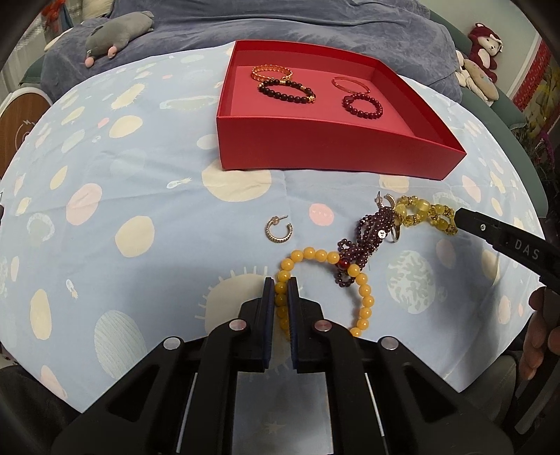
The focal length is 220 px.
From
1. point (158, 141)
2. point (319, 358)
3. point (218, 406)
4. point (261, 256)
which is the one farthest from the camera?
point (158, 141)

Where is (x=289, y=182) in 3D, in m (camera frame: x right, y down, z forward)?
(0.007, -0.034, 0.164)

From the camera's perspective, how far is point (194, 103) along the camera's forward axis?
0.678 feet

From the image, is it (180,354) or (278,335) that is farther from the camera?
(278,335)

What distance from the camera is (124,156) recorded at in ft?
0.53

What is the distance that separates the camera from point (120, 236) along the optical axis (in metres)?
0.13

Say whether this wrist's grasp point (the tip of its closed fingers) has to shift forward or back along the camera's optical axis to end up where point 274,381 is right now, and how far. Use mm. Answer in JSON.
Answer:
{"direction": "back", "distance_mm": 30}

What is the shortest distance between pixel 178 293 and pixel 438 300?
0.630ft

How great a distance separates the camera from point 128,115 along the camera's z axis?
192mm

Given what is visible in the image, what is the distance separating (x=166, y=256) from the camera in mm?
127

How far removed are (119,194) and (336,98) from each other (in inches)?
10.70

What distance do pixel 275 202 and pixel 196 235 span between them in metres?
0.06

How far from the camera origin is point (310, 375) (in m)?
0.10

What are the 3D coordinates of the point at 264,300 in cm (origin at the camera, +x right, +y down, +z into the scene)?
(-0.8, 3.4, 9.6)

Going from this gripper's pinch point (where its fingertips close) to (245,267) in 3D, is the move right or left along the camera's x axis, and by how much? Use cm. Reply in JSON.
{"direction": "left", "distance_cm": 2.1}

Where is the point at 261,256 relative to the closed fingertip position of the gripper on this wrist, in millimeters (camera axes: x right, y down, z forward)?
(-12, -16, 5)

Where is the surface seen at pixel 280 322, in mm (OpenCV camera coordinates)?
(0, 54, 114)

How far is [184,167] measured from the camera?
0.16 m

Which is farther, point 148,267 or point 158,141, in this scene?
point 158,141

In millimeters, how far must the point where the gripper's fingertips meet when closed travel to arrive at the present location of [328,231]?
50

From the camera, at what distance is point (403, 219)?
160mm

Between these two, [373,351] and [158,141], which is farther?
[158,141]

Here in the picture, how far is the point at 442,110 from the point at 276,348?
53.3 cm

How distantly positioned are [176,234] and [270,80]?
22.8cm

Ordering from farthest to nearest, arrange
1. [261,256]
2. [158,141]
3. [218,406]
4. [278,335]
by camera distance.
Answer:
[158,141]
[261,256]
[278,335]
[218,406]

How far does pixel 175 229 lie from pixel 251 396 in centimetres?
11.8

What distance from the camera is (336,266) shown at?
0.14m
